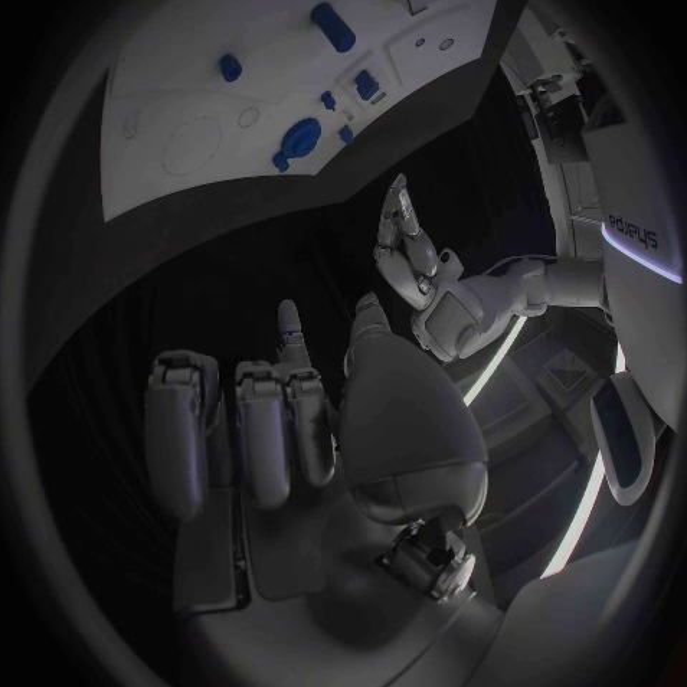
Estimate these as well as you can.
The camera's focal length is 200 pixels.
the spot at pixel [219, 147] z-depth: 14.0 centimetres
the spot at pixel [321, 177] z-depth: 40.9 centimetres
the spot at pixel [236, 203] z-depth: 27.0 centimetres
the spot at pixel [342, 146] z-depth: 30.9 centimetres
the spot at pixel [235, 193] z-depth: 24.2 centimetres
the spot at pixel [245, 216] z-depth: 33.6 centimetres
